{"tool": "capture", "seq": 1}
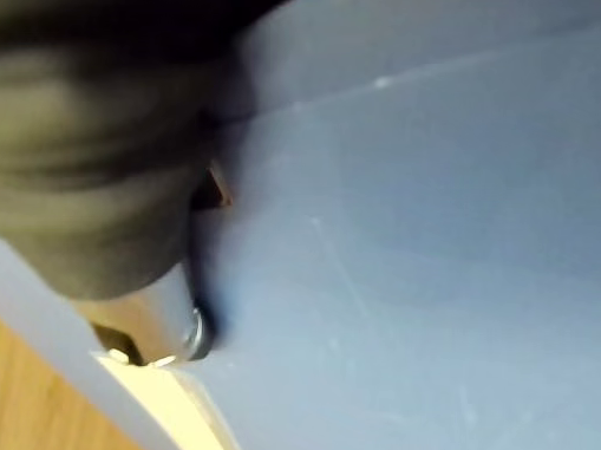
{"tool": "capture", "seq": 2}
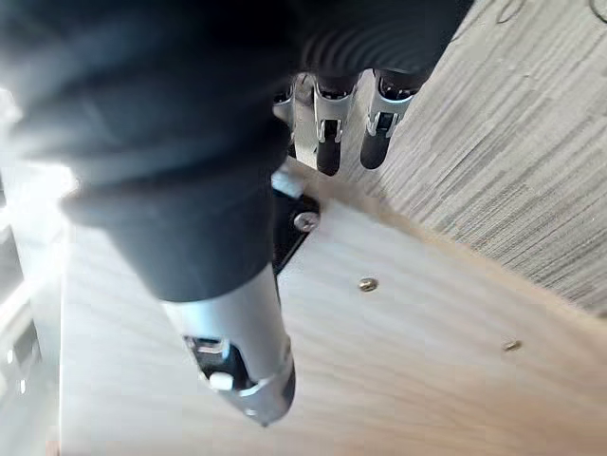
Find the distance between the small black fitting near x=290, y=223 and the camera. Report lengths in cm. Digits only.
13.0
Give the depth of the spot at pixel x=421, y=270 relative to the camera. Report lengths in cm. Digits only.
14.9
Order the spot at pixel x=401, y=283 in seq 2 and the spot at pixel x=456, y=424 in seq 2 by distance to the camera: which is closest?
spot at pixel x=401, y=283 in seq 2
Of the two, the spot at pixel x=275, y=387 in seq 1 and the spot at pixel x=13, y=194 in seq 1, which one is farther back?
spot at pixel x=275, y=387 in seq 1
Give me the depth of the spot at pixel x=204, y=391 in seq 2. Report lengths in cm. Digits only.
21.6
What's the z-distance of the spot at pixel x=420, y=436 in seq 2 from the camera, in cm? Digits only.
25.7
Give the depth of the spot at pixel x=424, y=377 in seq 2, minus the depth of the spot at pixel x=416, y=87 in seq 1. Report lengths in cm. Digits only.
10.6
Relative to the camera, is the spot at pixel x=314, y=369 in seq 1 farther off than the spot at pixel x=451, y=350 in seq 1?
Yes.
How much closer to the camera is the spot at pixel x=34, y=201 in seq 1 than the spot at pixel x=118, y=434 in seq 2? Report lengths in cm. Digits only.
15.8
